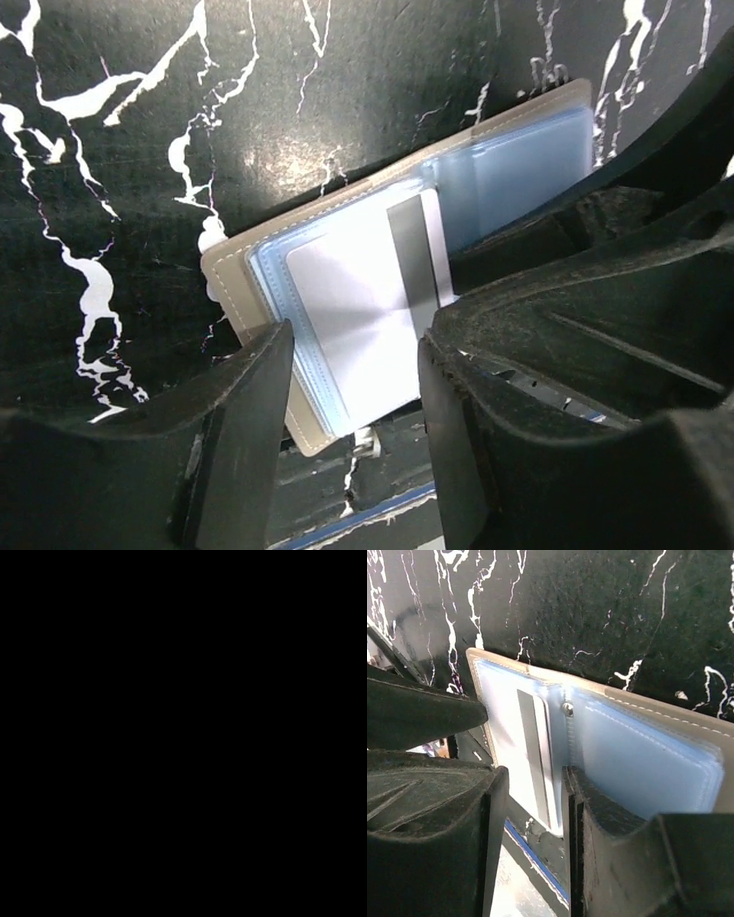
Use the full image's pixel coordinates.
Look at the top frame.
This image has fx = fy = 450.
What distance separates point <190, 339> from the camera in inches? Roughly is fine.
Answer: About 6 inches
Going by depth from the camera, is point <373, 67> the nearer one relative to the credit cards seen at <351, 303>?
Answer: Yes
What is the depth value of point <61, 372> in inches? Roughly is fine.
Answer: About 5 inches
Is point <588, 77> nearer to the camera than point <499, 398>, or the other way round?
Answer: Point <499, 398>
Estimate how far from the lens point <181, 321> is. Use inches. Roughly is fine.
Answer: About 5 inches
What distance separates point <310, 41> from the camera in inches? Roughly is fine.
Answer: About 5 inches
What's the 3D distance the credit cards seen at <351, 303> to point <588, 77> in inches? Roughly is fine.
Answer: About 5 inches
